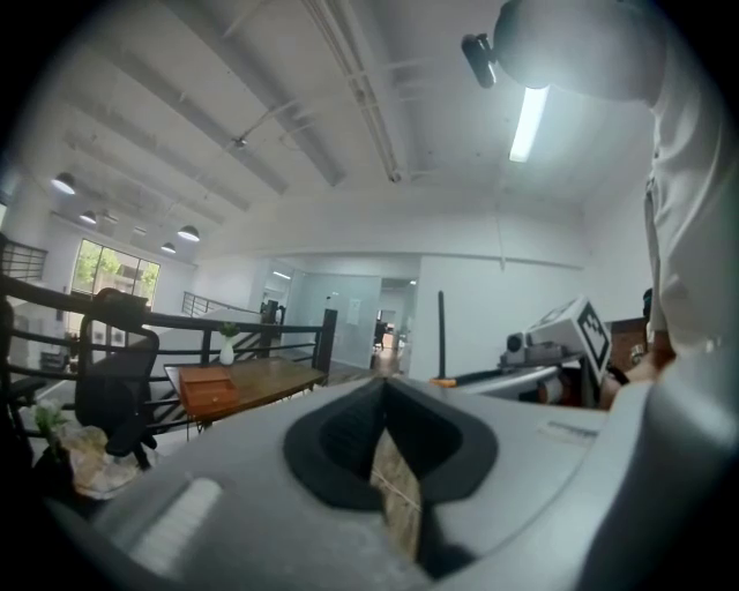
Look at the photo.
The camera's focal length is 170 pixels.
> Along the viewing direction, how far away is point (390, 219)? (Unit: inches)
~101 inches
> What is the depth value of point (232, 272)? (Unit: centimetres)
~401 centimetres
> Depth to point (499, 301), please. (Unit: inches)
~76 inches
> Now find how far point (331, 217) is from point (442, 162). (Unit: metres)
~2.05 metres
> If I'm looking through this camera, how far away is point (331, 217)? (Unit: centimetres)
~295 centimetres
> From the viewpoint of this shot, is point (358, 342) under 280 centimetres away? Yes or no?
No
